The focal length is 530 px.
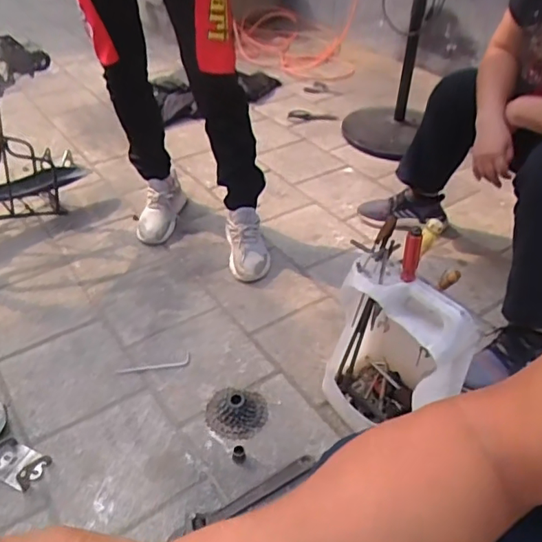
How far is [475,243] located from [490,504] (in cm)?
170.8

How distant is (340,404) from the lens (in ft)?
3.336

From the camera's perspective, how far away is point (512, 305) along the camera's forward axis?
3.844ft

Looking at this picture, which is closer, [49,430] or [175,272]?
[49,430]

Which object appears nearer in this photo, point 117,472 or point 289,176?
point 117,472

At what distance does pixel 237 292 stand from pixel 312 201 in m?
0.782

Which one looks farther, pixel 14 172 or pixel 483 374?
pixel 14 172

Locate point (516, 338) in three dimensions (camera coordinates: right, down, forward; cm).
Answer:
(54.3, 15.0, 116.8)

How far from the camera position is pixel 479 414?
1.131ft

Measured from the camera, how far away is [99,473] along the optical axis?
0.933 metres

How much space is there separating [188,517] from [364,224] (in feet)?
4.164

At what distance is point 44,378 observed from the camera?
1.119m

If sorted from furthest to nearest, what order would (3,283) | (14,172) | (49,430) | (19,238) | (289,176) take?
(289,176), (14,172), (19,238), (3,283), (49,430)

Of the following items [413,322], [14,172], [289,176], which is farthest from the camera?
[289,176]

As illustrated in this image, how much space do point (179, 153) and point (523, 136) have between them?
5.050 feet

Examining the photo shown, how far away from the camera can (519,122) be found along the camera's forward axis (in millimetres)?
1480

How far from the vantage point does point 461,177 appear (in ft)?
8.377

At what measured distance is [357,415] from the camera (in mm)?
962

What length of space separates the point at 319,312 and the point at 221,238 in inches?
18.20

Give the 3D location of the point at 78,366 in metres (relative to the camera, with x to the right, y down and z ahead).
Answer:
(-0.418, 0.207, 1.146)

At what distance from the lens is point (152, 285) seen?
1.379 m

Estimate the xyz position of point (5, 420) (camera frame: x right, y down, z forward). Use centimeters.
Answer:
(-51.0, 28.8, 101.4)

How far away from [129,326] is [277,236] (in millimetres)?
606
